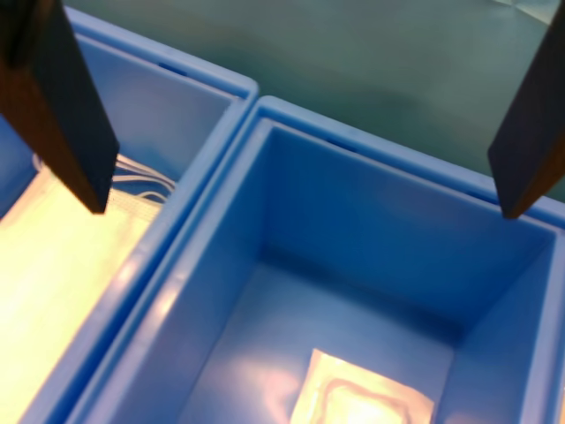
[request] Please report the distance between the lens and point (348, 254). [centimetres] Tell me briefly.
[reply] The estimated depth of point (348, 254) from the camera is 31.1 cm.
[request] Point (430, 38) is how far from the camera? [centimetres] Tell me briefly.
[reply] Point (430, 38) lies at roughly 38.7 cm from the camera.
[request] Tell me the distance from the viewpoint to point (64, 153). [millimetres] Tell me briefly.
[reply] The camera is separated from point (64, 153) by 98 mm.
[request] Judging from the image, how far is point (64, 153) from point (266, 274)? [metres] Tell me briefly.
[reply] Point (64, 153) and point (266, 274) are 0.246 m apart.
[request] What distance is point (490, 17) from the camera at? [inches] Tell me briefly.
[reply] Along the camera's viewing axis, point (490, 17) is 14.2 in out.
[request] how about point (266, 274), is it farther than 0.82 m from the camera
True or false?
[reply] false
